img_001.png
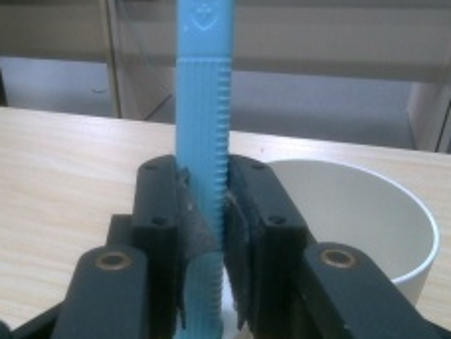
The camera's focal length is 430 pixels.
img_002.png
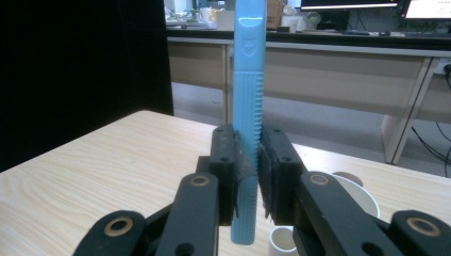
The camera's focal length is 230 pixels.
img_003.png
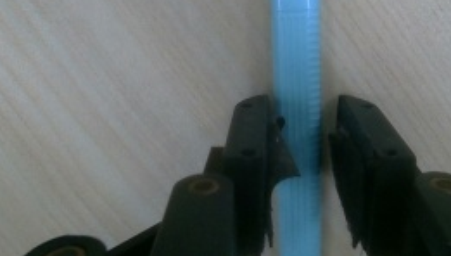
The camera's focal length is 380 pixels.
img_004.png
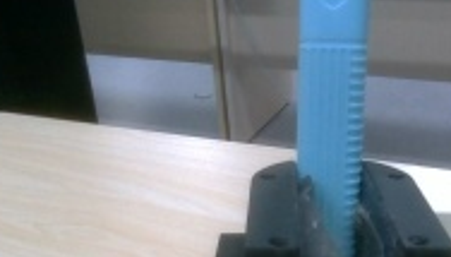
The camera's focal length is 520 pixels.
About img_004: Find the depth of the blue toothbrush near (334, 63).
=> 89 millimetres
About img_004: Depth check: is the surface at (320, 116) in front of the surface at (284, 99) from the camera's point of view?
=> yes
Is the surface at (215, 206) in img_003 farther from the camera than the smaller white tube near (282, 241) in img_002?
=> no
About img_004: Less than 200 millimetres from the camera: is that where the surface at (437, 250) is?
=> yes
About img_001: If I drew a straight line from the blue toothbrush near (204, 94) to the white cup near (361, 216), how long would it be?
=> 121 millimetres
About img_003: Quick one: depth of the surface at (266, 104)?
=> 97 millimetres
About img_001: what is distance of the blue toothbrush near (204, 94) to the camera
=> 92 millimetres
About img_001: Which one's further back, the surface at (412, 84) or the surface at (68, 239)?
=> the surface at (412, 84)
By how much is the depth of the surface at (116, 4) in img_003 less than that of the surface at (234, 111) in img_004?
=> 1751 millimetres
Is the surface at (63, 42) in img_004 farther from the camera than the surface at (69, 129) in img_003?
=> yes
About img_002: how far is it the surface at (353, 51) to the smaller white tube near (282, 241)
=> 1221 millimetres
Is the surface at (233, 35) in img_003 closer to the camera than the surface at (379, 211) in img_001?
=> yes
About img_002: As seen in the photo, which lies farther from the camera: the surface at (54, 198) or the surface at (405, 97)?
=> the surface at (405, 97)
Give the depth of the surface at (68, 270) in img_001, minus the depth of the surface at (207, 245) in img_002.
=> 209 millimetres
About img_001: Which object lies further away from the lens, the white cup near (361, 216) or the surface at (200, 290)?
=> the white cup near (361, 216)
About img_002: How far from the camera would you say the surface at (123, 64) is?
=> 1328 millimetres
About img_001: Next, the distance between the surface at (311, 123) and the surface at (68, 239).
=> 1776 millimetres
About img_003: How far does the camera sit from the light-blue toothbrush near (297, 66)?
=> 94 millimetres
